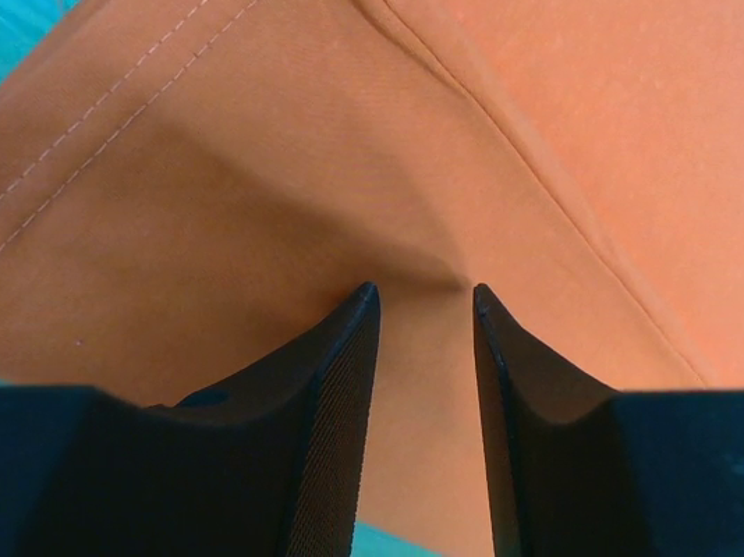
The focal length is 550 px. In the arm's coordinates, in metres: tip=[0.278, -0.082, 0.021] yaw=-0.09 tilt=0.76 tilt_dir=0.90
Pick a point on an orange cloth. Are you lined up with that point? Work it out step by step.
Orange cloth: pixel (598, 105)
Where the gripper would land, going straight down: (412, 290)
Error right in the image ≈ 0.067 m
Error up in the image ≈ 0.050 m
Image right, in the arm's axes = (cos(yaw), sin(yaw)) = (cos(-0.09), sin(-0.09)) = (0.996, -0.090)
Image up, in the arm's axes = (-sin(yaw), cos(yaw)) = (0.090, 0.996)
Move = error right × image right + error up × image up = 0.067 × (0.996, -0.090) + 0.050 × (0.090, 0.996) = (0.071, 0.044) m
Target = tip + move = (0.278, -0.082) + (0.071, 0.044) = (0.349, -0.038) m
Distance to move = √(0.071² + 0.044²) = 0.084 m
Lined up (within 0.02 m)? 0.084 ≥ 0.02, so no
